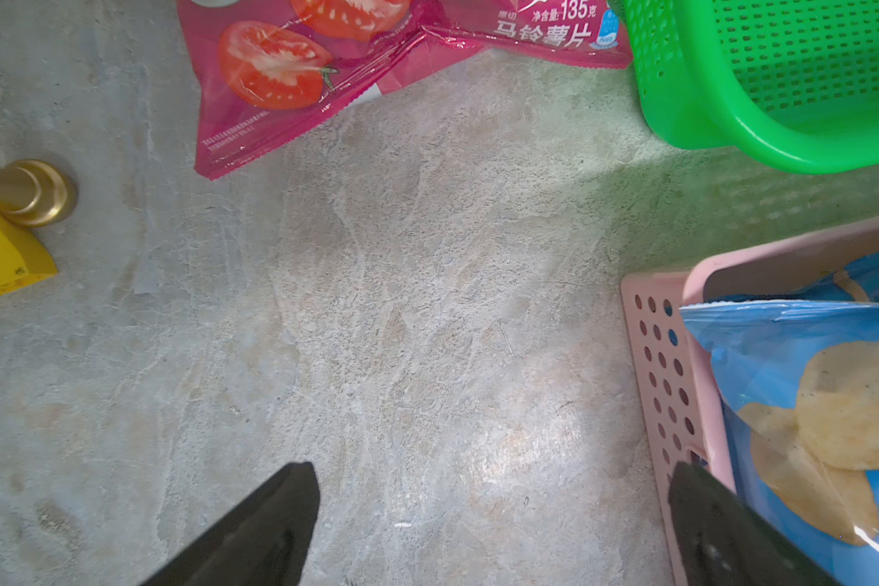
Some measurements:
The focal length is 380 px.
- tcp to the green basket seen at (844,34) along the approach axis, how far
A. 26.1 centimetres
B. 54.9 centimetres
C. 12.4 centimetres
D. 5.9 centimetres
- A. 26.1 centimetres
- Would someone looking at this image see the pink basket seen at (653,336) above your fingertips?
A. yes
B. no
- A. yes
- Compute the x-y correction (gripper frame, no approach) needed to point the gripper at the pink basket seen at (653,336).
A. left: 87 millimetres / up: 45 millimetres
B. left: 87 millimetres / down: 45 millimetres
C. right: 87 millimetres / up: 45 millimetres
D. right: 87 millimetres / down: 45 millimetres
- D. right: 87 millimetres / down: 45 millimetres
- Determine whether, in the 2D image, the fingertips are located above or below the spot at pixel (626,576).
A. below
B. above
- B. above
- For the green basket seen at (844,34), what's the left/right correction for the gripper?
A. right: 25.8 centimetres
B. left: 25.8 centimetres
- A. right: 25.8 centimetres
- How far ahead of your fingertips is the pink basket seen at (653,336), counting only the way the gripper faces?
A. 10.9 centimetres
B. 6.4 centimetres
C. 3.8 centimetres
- A. 10.9 centimetres
